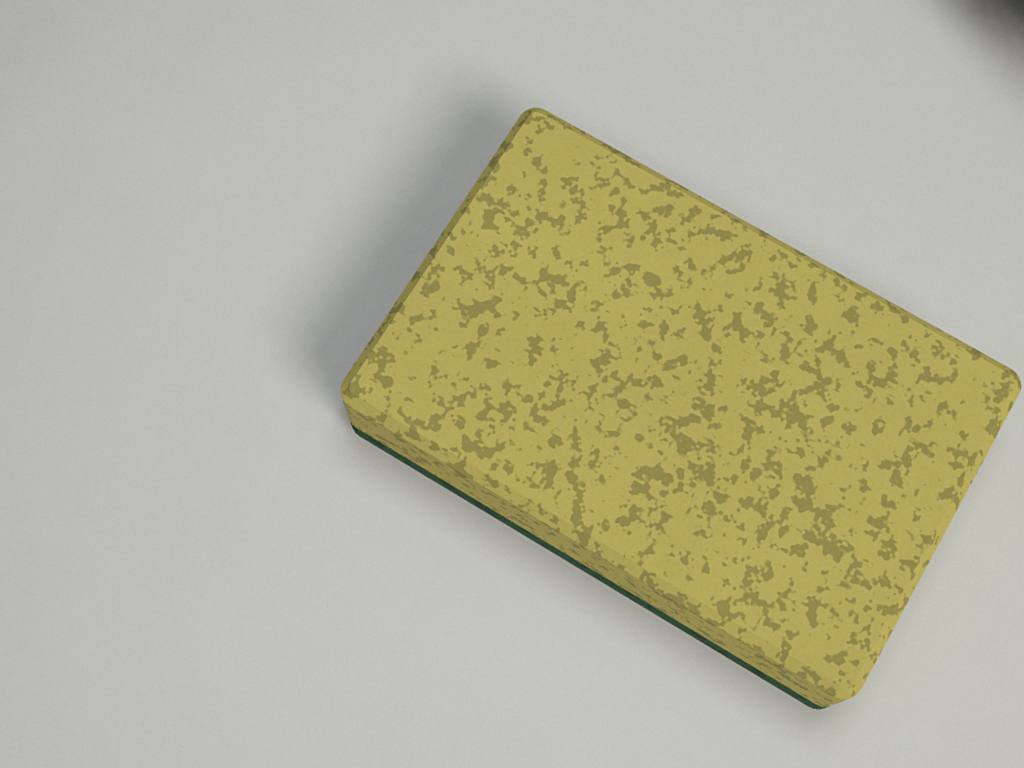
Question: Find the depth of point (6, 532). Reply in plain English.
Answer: 0.316 m, roughly.

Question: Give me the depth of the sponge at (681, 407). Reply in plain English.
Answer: It's roughly 0.297 m from the lens.

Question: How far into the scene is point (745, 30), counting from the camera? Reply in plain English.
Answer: Around 0.350 m.

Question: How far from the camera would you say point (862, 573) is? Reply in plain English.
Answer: 0.288 m.

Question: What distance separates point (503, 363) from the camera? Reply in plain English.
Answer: Maybe 0.299 m.

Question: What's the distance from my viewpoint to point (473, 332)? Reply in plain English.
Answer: Close to 0.301 m.

